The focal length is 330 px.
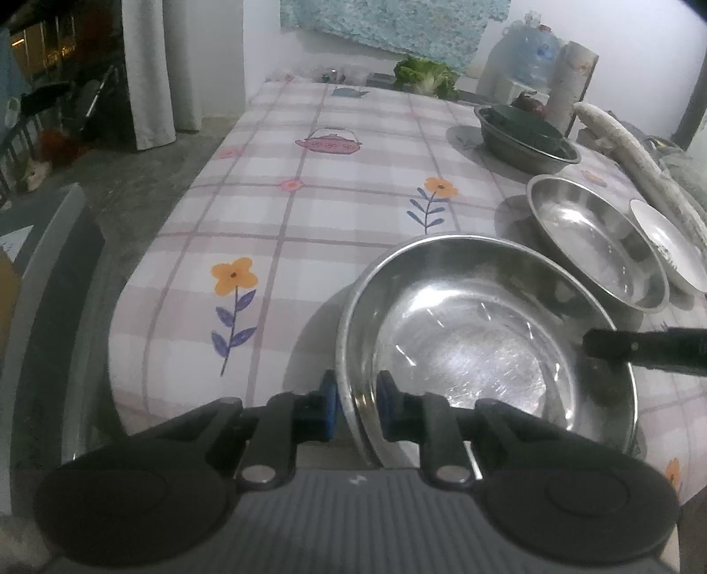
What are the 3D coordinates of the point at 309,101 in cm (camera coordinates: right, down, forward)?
(-7.7, -31.9, 45.3)

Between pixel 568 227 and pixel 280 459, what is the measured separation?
0.38 metres

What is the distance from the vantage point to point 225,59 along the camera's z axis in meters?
1.25

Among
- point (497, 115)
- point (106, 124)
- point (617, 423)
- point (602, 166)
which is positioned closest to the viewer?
point (617, 423)

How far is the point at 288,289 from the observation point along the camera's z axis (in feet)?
0.72

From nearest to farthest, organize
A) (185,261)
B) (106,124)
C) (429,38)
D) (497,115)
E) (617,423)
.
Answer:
(617,423), (185,261), (497,115), (106,124), (429,38)

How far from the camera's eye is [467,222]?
293 millimetres

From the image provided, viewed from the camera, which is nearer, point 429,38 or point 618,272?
point 618,272

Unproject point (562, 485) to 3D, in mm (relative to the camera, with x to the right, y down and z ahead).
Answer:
(42, 38, 50)

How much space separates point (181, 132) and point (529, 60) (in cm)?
202.8

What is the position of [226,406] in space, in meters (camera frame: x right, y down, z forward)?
(-0.041, 0.033, 0.094)

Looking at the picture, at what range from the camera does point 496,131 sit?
1.170 ft

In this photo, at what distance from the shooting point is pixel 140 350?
7.00 inches

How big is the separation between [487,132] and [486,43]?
195.3cm

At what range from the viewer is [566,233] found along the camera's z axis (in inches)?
12.15

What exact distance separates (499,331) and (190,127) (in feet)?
5.72

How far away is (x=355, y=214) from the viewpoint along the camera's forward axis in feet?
0.91

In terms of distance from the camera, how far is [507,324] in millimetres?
206

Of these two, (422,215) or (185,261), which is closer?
(185,261)

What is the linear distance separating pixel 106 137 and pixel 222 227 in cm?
196.3

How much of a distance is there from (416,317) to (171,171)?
4.509 feet

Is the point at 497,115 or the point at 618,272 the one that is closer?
the point at 618,272

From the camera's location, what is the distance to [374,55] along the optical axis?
1690 millimetres
